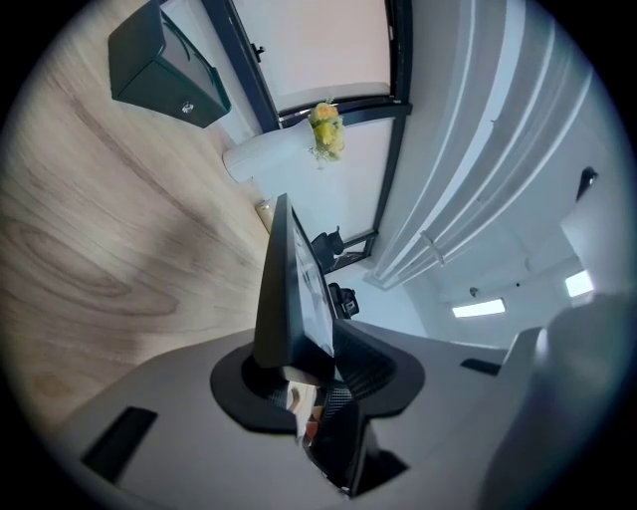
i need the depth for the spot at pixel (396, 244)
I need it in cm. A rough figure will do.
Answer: 209 centimeters
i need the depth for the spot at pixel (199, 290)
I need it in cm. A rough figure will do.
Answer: 14 centimeters
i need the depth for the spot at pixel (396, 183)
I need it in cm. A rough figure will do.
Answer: 130 centimeters
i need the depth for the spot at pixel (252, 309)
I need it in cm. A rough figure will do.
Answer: 23 centimeters
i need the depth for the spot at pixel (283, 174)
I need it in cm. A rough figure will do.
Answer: 95 centimeters
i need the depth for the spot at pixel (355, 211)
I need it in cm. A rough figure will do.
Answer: 165 centimeters
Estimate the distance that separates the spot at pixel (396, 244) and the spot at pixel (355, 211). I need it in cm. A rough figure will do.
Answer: 94 centimeters
